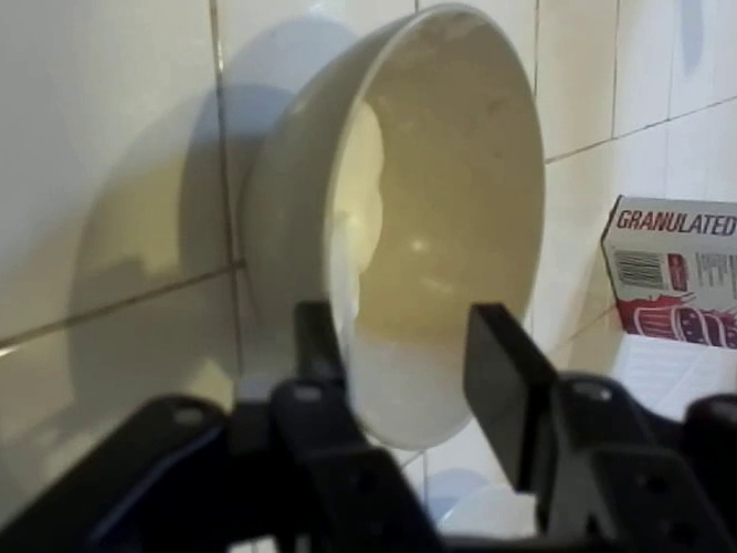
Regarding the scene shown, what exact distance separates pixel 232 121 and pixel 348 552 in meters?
0.176

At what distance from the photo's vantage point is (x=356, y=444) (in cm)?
10.9

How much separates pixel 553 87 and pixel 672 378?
361 millimetres

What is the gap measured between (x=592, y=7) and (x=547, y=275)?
148mm

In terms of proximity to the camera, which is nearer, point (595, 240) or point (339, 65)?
point (339, 65)

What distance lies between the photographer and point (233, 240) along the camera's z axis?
9.71 inches

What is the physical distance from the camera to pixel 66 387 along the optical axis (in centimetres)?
20.3

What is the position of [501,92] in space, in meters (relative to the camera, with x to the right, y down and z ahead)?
(0.041, -0.058, 0.262)

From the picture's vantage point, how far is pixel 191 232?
232 millimetres

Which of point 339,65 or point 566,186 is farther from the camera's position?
point 566,186

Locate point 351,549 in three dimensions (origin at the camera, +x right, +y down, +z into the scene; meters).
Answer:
(-0.002, 0.029, 0.086)

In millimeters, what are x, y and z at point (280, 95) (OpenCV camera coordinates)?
(-28, -58, 256)

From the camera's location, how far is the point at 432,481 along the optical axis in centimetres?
37.9

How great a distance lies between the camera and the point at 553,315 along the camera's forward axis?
47.2 centimetres

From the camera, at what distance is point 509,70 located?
25.6cm

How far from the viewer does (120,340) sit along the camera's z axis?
0.708 feet

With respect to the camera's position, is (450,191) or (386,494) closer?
(386,494)

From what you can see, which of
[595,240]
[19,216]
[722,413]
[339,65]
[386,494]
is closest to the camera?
[386,494]

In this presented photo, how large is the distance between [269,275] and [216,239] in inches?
1.41

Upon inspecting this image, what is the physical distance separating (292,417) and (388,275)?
0.166 meters

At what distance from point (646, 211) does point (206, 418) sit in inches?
17.51

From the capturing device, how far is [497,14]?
1.206ft

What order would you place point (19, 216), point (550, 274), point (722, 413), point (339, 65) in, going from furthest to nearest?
1. point (550, 274)
2. point (339, 65)
3. point (19, 216)
4. point (722, 413)
